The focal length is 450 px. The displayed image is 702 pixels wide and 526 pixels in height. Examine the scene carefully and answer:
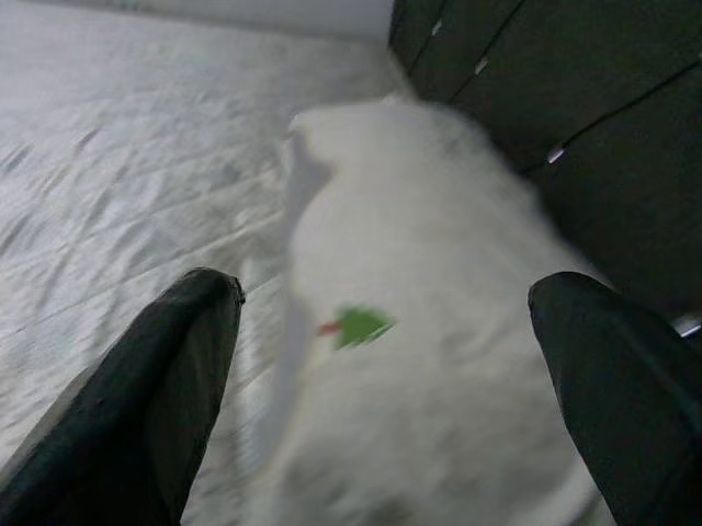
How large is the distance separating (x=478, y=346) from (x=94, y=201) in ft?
1.880

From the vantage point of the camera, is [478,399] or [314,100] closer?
[478,399]

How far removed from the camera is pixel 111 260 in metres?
0.558

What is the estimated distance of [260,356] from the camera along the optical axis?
491 mm

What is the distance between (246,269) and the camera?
58.7cm

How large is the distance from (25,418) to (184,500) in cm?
43.2

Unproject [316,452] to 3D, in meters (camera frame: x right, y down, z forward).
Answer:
(-0.026, 0.139, 0.324)

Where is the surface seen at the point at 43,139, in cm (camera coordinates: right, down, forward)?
(-51.3, -20.0, 74.1)

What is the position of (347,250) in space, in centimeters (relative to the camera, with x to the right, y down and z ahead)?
(-0.5, -0.9, 41.7)

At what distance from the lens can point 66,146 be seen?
2.416 ft

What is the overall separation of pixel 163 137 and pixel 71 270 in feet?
1.154

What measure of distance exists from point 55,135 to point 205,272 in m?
0.840

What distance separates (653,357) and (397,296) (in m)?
0.305

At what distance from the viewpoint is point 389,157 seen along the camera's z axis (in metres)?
0.505

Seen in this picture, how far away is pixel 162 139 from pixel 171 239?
281 mm

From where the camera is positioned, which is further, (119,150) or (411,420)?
(119,150)

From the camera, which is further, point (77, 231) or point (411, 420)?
point (77, 231)

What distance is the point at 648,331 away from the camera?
0.235ft

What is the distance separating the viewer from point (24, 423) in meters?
0.397

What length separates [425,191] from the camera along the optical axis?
45.4cm

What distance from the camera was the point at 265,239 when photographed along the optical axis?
63.5 cm

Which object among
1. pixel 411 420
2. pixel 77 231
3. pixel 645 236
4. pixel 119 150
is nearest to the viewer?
pixel 411 420

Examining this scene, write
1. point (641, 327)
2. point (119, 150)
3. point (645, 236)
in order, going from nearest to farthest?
point (641, 327), point (645, 236), point (119, 150)
